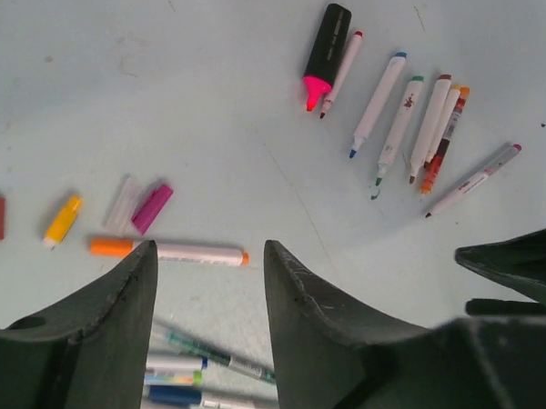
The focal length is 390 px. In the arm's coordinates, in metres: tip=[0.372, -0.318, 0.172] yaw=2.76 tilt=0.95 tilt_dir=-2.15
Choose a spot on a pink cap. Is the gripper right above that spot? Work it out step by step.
Pink cap: at (143, 218)
Spot straight below the gripper: (159, 233)
Error right in the picture ≈ -0.013 m
Error up in the picture ≈ 0.012 m
Picture right, in the arm's axes = (cos(yaw), sin(yaw)) = (cos(2.76), sin(2.76)) = (-0.928, 0.372)
Picture up, in the arm's axes = (-sin(yaw), cos(yaw)) = (-0.372, -0.928)
Move = error right * picture right + error up * picture up = -0.013 * (-0.928, 0.372) + 0.012 * (-0.372, -0.928) = (0.008, -0.016) m
Target = tip + move = (0.372, -0.318) + (0.008, -0.016) = (0.380, -0.334) m
Length of the move = sqrt(0.008^2 + (-0.016)^2) = 0.018 m
Lined up (within 0.02 m)? 0.018 < 0.02, so yes
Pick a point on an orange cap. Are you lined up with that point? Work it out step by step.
Orange cap: at (103, 246)
Spot straight below the gripper: (159, 233)
Error right in the picture ≈ -0.043 m
Error up in the picture ≈ -0.009 m
Picture right, in the arm's axes = (cos(yaw), sin(yaw)) = (cos(2.76), sin(2.76)) = (-0.928, 0.372)
Picture up, in the arm's axes = (-sin(yaw), cos(yaw)) = (-0.372, -0.928)
Move = error right * picture right + error up * picture up = -0.043 * (-0.928, 0.372) + (-0.009) * (-0.372, -0.928) = (0.043, -0.008) m
Target = tip + move = (0.372, -0.318) + (0.043, -0.008) = (0.415, -0.326) m
Length of the move = sqrt(0.043^2 + (-0.008)^2) = 0.044 m
Lined up (within 0.02 m)? 0.044 >= 0.02, so no
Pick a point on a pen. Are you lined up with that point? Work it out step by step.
Pen: at (505, 155)
Spot straight below the gripper: (159, 233)
Error right in the picture ≈ 0.347 m
Error up in the picture ≈ 0.073 m
Picture right, in the arm's axes = (cos(yaw), sin(yaw)) = (cos(2.76), sin(2.76)) = (-0.928, 0.372)
Picture up, in the arm's axes = (-sin(yaw), cos(yaw)) = (-0.372, -0.928)
Move = error right * picture right + error up * picture up = 0.347 * (-0.928, 0.372) + 0.073 * (-0.372, -0.928) = (-0.349, 0.061) m
Target = tip + move = (0.372, -0.318) + (-0.349, 0.061) = (0.023, -0.257) m
Length of the move = sqrt((-0.349)^2 + 0.061^2) = 0.354 m
Lined up (within 0.02 m)? 0.354 >= 0.02, so no
